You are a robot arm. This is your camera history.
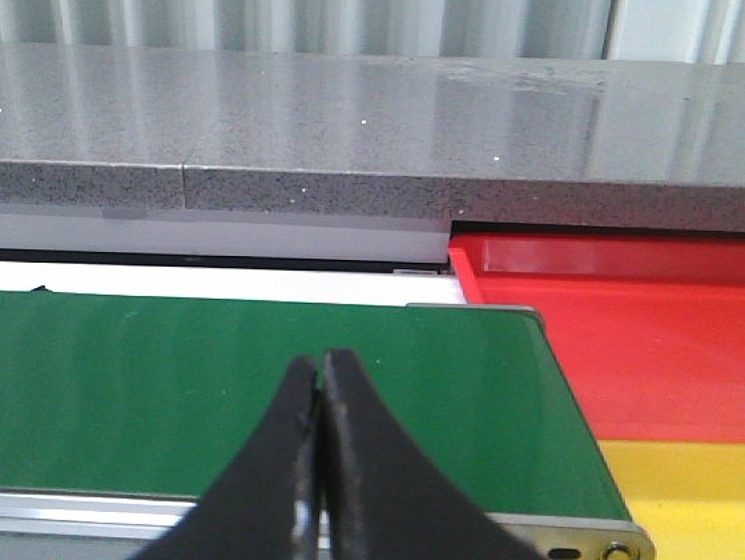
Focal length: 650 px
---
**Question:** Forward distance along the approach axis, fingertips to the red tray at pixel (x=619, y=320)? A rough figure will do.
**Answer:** Close to 0.35 meters.

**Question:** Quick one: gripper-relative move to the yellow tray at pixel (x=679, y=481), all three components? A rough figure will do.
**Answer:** Travel 0.18 meters right, 0.17 meters down and 0.17 meters forward.

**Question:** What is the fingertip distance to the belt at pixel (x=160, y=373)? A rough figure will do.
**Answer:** Close to 0.22 meters.

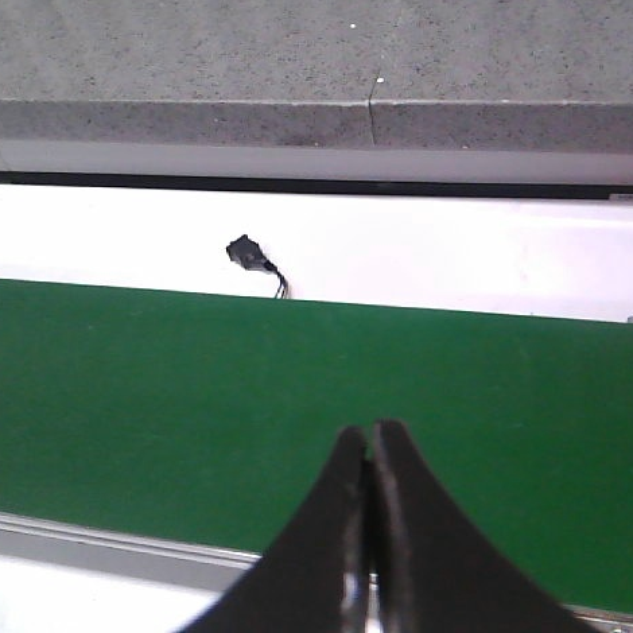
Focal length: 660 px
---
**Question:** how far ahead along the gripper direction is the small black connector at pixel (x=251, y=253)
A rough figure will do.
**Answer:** The small black connector at pixel (x=251, y=253) is 0.39 meters ahead.

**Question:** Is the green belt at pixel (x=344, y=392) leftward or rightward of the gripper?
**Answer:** Left for the green belt at pixel (x=344, y=392).

